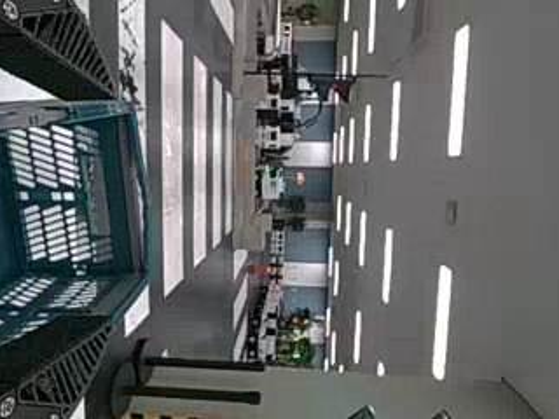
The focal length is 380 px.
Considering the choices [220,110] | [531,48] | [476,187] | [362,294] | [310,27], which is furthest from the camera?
[310,27]

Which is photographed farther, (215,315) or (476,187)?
(215,315)

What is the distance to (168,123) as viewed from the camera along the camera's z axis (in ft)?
10.21

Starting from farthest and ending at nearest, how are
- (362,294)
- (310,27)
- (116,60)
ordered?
1. (310,27)
2. (362,294)
3. (116,60)

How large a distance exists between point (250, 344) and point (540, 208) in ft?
24.77

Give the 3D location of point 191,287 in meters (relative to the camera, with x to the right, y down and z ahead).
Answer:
(-0.940, 0.824, 3.967)

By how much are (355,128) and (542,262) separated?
7.88 meters

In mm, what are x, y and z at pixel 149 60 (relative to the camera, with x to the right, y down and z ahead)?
(-936, -1073, 2652)

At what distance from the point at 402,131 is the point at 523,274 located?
3526 mm

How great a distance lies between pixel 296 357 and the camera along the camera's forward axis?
404.75 inches

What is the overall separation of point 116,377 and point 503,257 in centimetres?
290.2

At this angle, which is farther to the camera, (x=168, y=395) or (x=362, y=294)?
(x=362, y=294)

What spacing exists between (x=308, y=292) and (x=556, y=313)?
12188 mm

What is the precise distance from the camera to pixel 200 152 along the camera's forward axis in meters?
4.20

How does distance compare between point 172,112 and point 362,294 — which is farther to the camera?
point 362,294

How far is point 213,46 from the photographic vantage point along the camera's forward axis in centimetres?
471.5

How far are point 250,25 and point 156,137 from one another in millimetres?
5175

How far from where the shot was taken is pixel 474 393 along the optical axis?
108.95 inches

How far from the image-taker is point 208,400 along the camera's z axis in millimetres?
2499

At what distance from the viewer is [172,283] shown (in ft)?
10.96

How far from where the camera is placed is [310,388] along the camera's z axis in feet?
9.04

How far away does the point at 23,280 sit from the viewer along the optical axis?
40.9 centimetres

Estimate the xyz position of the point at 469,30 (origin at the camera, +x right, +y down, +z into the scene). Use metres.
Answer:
(1.825, -1.736, 3.743)
